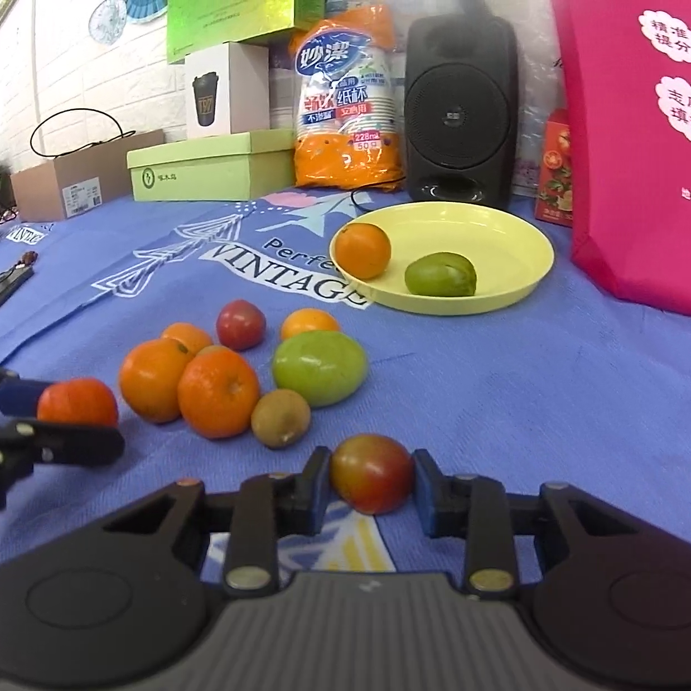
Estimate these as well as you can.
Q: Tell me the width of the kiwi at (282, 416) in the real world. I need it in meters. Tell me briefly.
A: To fit around the kiwi at (282, 416), the fingers should spread 0.030 meters.
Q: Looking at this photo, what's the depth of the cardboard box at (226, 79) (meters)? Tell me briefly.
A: The camera is separated from the cardboard box at (226, 79) by 0.523 meters.
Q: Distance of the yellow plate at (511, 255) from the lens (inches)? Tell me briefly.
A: Relative to the camera, the yellow plate at (511, 255) sits at a depth of 14.5 inches.
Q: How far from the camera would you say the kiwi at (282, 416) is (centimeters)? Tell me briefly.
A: The kiwi at (282, 416) is at a depth of 18.9 centimeters.
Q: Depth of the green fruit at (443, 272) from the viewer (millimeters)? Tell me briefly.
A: The depth of the green fruit at (443, 272) is 287 millimeters.
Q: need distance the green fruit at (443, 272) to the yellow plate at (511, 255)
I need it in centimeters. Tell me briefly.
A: Straight-line distance, the green fruit at (443, 272) to the yellow plate at (511, 255): 12.1 centimeters.
